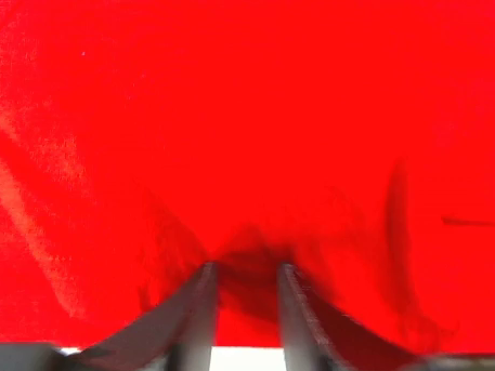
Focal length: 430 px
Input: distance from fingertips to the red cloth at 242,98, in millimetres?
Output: 59
